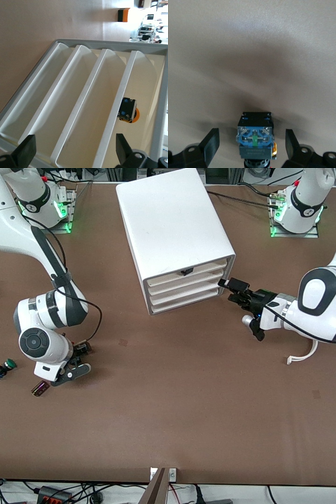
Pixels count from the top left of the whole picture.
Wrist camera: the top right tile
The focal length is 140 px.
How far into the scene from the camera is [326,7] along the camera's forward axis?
11.3 cm

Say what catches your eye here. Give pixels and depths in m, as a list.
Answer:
- red button (254, 138): 0.130 m

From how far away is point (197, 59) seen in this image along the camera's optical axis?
13.9 centimetres

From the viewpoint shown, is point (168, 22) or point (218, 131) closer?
point (168, 22)

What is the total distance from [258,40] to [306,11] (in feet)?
0.160

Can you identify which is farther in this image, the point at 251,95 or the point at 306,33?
the point at 251,95

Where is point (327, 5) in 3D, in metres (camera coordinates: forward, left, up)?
(0.113, -0.065, 0.068)

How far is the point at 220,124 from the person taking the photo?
0.158 m

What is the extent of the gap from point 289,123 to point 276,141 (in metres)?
0.029

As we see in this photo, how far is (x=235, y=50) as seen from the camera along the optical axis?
0.434ft

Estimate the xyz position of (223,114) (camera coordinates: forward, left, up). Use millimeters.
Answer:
(154, 32, -34)

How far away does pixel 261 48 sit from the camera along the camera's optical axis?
0.129 meters

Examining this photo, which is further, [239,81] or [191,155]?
[239,81]

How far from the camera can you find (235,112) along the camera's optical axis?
0.498 ft

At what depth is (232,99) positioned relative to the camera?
14.8 centimetres

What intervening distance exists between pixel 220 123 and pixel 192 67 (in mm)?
69

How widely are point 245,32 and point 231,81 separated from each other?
5.0cm

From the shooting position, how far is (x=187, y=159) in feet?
0.338
